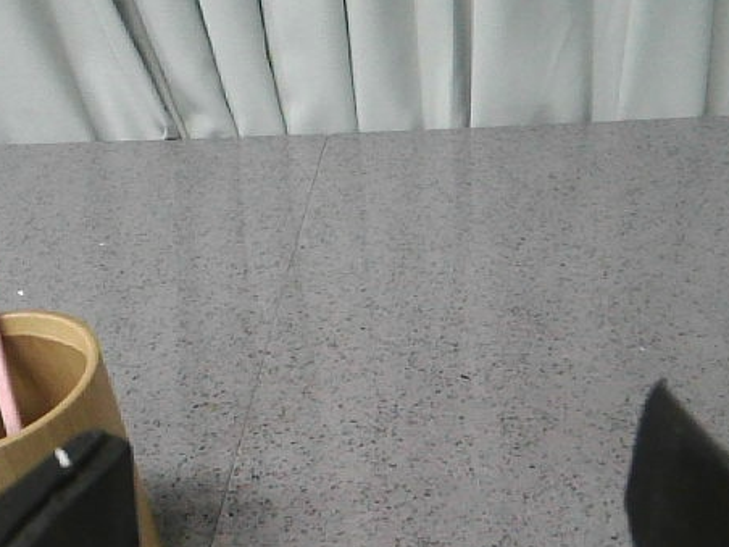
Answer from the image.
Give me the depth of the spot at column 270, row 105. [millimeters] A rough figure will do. It's about 760 mm away.
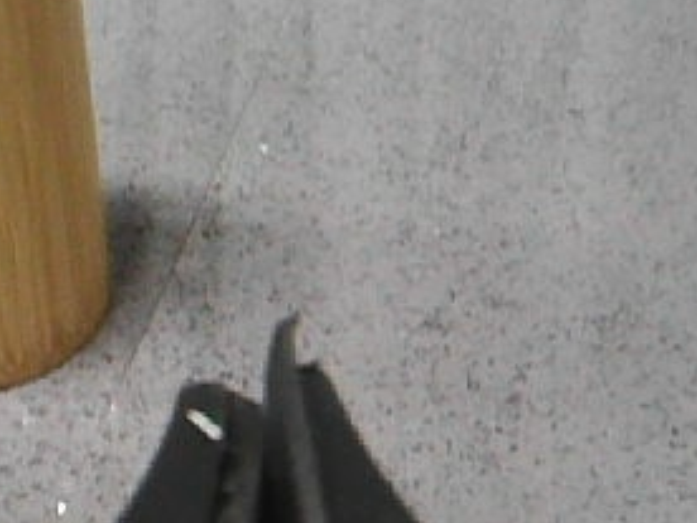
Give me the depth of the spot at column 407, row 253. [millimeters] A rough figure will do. It's about 402 mm away.
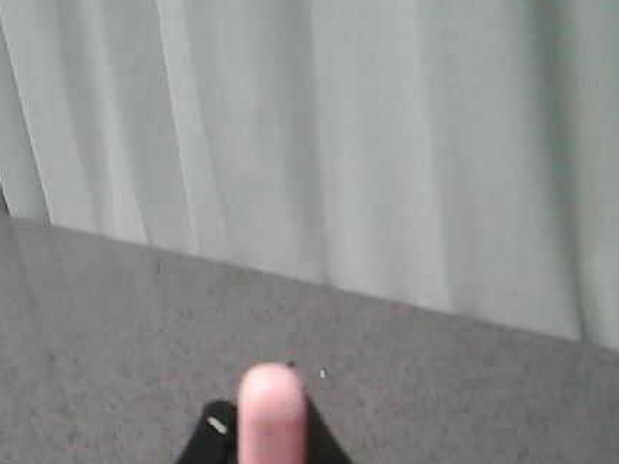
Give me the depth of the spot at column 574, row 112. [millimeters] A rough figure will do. It's about 564 mm away.
